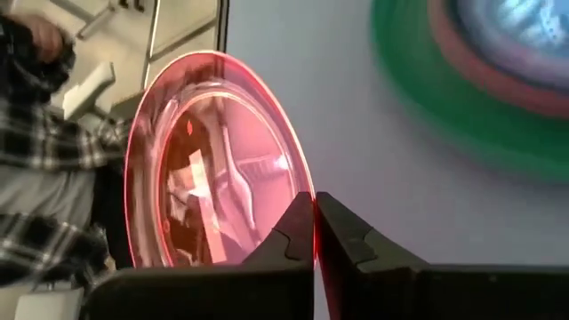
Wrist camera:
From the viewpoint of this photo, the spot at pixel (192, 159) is 6.5 inches away.
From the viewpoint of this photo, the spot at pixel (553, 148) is 6.1 inches away.
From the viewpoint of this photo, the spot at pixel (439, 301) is 1.4 inches away.
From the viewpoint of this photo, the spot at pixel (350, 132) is 9.1 inches away.
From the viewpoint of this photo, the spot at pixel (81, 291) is 26.6 inches away.
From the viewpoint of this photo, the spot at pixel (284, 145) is 5.0 inches away.
